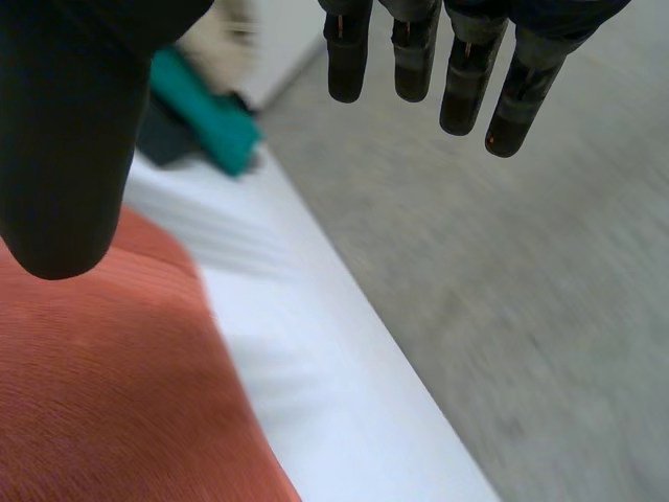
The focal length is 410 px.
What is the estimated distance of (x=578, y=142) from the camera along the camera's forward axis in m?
0.587

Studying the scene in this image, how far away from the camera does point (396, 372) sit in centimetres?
57.2

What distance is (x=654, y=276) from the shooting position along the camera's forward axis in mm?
512

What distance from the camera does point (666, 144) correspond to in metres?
0.534

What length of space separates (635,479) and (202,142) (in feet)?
2.167

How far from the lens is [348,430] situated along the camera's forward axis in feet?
1.224

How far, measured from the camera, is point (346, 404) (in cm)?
40.2

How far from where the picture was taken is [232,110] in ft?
1.917

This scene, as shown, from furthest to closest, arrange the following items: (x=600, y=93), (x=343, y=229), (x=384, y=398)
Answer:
(x=343, y=229) > (x=600, y=93) > (x=384, y=398)

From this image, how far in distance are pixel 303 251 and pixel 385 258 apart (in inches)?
6.40

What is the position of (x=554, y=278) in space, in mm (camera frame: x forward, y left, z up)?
(569, -311, -43)

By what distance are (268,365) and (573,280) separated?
43.9 centimetres

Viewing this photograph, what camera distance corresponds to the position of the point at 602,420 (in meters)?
0.510

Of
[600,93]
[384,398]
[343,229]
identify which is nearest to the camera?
[384,398]

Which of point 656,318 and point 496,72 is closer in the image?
point 656,318

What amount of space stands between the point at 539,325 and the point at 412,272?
202 millimetres

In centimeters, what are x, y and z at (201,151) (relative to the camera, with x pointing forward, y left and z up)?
(53.9, 17.0, 12.7)

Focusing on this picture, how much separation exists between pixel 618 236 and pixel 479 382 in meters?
0.272

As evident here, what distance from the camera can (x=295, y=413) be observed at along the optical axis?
33.1 centimetres

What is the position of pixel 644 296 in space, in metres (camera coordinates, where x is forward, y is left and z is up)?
(0.513, -0.395, -0.062)

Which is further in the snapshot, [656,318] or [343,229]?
[343,229]

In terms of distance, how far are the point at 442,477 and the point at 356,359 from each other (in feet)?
0.519
